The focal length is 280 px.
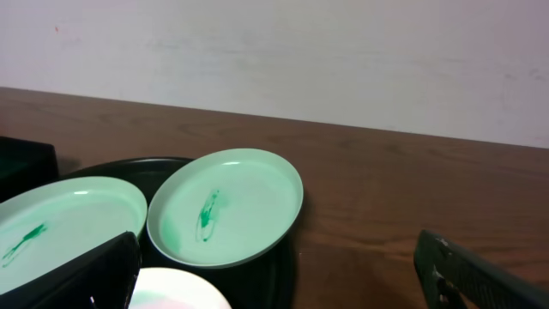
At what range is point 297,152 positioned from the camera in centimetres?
49.7

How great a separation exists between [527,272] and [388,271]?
0.15m

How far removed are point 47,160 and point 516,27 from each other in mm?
752

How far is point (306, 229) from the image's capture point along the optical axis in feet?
1.10

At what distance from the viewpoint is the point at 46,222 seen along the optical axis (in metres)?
0.33

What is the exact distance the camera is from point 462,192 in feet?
1.33

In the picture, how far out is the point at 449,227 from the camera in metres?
0.34

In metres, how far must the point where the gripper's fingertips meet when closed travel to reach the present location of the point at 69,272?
0.06

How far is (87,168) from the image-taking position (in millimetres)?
398

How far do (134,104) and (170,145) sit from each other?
25.7 cm

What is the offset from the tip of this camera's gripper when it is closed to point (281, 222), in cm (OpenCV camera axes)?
(1.1, 4.4, 22.2)

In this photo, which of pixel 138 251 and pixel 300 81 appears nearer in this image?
pixel 138 251

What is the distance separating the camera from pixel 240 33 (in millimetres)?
547

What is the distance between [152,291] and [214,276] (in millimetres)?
57

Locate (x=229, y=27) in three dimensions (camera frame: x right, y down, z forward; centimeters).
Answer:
(-8.4, -24.9, 54.6)

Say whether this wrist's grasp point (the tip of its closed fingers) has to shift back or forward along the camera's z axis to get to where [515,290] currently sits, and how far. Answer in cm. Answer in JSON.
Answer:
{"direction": "back", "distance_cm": 3.8}

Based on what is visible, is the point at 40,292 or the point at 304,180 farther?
the point at 304,180

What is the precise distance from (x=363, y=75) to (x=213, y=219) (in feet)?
1.29

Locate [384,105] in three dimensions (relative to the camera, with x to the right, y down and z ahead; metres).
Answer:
(0.225, -0.096, 0.553)

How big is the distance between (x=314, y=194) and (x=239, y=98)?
316mm

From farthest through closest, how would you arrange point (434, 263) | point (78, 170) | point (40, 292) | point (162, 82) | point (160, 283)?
point (162, 82) > point (78, 170) > point (160, 283) > point (434, 263) > point (40, 292)

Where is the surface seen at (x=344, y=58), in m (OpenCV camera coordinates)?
(0.138, -0.180, 0.528)

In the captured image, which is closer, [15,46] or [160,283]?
[160,283]

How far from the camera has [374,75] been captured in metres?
0.53

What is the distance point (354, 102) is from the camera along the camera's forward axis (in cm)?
56.3

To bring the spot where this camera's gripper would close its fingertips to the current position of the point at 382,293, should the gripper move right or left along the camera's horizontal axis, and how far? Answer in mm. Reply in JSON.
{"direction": "right", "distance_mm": 105}

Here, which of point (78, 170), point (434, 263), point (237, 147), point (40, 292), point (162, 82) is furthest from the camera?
point (162, 82)
